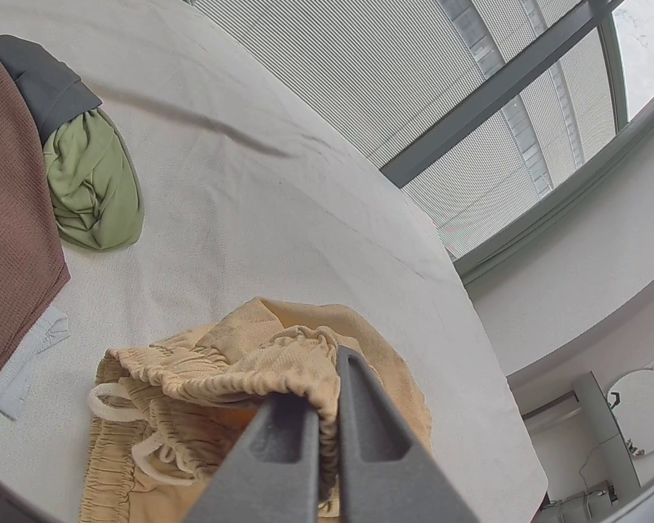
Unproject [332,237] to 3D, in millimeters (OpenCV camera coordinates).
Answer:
(11, -47, 568)

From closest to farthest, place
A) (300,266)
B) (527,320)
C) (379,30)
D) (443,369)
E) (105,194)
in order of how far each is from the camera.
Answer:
(105,194)
(300,266)
(443,369)
(379,30)
(527,320)

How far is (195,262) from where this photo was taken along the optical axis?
29.5 centimetres

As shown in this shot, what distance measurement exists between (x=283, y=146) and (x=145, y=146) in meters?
0.365

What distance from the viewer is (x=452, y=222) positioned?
180.0cm

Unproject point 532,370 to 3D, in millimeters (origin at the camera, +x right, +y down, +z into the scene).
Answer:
(1464, 843, 1811)

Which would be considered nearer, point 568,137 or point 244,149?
point 244,149

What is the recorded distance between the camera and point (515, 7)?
0.881 m

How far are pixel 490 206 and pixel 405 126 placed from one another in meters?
0.869

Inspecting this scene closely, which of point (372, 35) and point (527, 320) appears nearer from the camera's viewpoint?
point (372, 35)

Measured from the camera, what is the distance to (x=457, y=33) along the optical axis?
0.976 meters

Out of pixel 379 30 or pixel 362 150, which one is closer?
pixel 379 30

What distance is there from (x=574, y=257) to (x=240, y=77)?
2212mm

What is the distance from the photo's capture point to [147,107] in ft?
1.071

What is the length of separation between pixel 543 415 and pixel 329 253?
8.255ft

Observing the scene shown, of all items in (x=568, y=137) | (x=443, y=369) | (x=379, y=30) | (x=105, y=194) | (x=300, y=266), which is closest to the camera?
(x=105, y=194)

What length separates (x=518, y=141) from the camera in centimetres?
138.8

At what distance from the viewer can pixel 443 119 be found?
132.6 centimetres

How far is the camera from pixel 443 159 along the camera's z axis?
1.416 meters

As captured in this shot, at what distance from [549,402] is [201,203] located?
280.5cm

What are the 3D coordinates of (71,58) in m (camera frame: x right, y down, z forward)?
(-0.342, -0.248, 0.235)

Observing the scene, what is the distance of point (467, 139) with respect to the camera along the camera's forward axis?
1336mm

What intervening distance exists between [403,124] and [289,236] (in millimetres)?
1177
